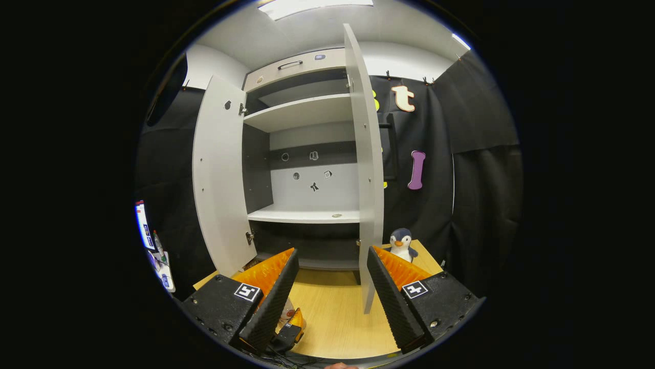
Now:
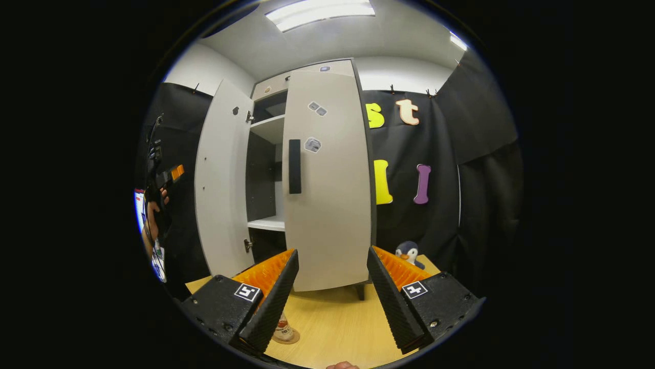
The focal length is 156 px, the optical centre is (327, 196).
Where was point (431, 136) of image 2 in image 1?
[426, 123]
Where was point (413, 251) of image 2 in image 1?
[407, 238]
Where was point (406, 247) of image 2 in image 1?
[400, 234]
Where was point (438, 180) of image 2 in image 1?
[432, 167]
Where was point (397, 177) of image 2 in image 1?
[391, 162]
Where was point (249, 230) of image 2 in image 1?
[250, 223]
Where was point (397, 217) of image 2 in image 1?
[391, 202]
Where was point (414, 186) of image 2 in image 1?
[408, 172]
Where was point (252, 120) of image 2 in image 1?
[244, 112]
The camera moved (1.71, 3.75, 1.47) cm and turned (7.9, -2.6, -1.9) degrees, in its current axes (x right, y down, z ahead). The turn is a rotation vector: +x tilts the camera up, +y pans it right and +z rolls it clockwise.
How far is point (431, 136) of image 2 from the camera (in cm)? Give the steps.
Same point in image 1: (426, 123)
Lens distortion: too large to triangulate
Depth ≈ 79.7 cm
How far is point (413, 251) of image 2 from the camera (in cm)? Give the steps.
Same point in image 1: (407, 238)
Lens distortion: too large to triangulate
Depth ≈ 46.4 cm
